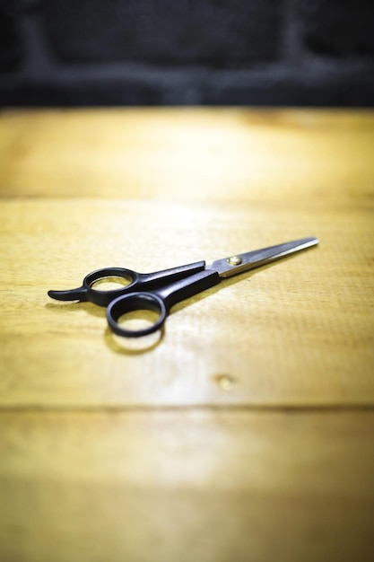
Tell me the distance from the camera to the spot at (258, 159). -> roughly 28.2 inches
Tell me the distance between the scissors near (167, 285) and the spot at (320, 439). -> roughly 5.3 inches
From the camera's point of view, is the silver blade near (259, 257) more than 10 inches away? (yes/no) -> yes
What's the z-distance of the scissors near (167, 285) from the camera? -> roughly 20.5 inches
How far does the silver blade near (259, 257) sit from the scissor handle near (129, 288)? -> roughly 3.5 inches
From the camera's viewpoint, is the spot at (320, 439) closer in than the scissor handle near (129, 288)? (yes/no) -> yes
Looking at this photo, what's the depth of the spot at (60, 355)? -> roughly 19.1 inches
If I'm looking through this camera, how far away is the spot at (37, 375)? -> roughly 18.7 inches
